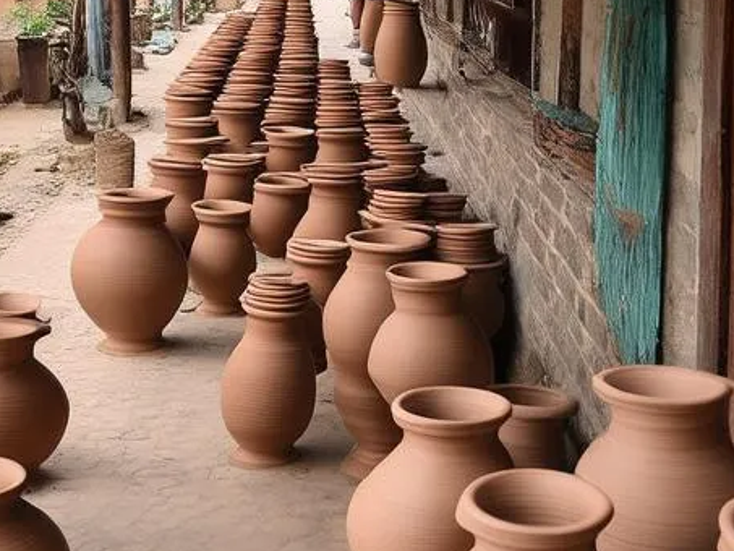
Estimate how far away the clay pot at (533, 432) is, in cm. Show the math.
Opposite edges: (537, 385), (537, 469)
Actual size ~ 23.7 cm
Apparent size = 469 - 385 = 84 px
Focal length ~ 1260 px
Distance = focal length * actual size / apparent size = 1260 * 23.7 / 84 = 355.5 cm
